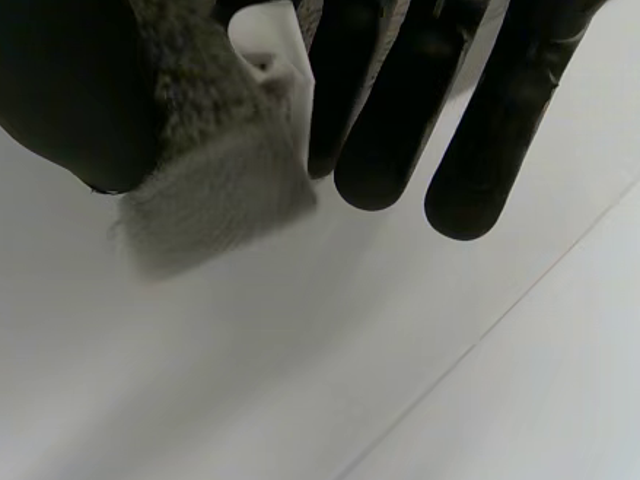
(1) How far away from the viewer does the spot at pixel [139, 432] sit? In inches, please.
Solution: 7.1 inches
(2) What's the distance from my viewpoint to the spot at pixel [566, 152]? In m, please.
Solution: 0.249 meters
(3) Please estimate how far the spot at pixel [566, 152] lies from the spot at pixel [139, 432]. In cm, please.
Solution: 20.2 centimeters
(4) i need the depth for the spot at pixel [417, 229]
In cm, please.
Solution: 21.9 centimeters
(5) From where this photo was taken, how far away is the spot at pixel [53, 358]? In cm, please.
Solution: 17.3 centimeters
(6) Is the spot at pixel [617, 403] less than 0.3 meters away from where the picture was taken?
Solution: yes
